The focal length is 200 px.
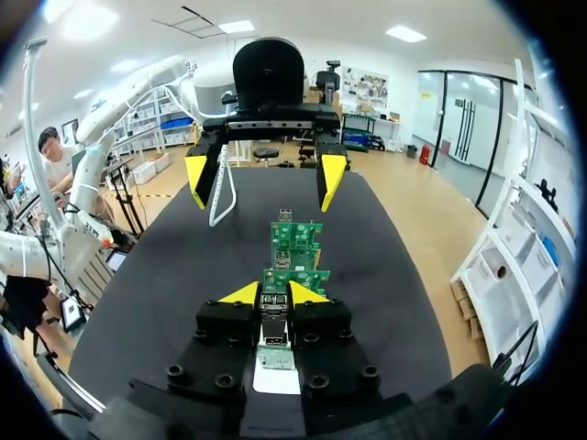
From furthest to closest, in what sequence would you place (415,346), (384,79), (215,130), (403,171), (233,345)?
(384,79) > (403,171) > (415,346) > (215,130) > (233,345)

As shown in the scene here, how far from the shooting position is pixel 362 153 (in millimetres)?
3445

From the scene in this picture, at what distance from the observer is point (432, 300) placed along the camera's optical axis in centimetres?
94.8

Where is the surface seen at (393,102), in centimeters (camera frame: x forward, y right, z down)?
(339.8, 256.7, -260.7)

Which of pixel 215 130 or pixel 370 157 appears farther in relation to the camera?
pixel 370 157

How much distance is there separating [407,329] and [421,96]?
206.98 inches

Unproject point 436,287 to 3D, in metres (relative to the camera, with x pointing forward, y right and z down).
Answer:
(1.025, 1.142, 0.542)

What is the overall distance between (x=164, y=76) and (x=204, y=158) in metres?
0.593

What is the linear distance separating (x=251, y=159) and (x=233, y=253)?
2.655 meters

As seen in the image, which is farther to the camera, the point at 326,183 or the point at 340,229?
the point at 340,229

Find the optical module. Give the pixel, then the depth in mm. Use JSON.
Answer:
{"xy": [275, 321], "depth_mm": 98}

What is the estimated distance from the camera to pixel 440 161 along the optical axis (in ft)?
10.179

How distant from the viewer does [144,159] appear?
2828mm

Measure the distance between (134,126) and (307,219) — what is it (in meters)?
5.345

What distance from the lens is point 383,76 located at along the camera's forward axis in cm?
308.0

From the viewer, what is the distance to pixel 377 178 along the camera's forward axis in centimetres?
251.1

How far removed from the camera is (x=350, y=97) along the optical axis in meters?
3.481

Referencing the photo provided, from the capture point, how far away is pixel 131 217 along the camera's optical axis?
1.497 m
